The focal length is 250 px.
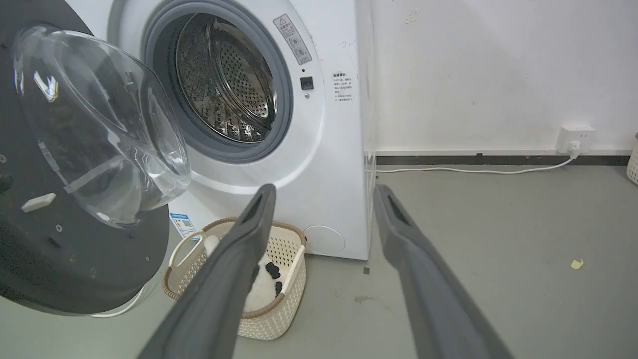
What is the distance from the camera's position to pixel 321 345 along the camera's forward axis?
1.664ft

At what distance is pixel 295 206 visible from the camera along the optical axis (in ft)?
1.908

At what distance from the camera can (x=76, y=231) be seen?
25.0 cm

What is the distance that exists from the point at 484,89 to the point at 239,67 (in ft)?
2.727

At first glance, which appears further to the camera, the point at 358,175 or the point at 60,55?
the point at 358,175

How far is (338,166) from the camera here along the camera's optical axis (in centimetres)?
49.2

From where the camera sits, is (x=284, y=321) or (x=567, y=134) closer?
(x=284, y=321)

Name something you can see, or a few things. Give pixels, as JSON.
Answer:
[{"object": "door", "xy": [60, 259]}]

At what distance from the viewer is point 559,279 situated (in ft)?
1.759

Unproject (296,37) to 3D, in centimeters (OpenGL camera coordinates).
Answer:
(-3.4, 22.9, -39.8)

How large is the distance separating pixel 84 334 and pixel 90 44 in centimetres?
70.9

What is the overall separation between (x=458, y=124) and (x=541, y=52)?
1.016 ft

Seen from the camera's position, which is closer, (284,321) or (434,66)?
(284,321)

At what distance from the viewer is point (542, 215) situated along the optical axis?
703 mm

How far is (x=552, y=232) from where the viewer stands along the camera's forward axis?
64.6 centimetres

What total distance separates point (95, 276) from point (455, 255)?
72.8 cm

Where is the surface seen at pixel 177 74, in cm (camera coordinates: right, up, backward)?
(-33.4, 24.5, -57.7)

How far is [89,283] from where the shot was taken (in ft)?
0.813
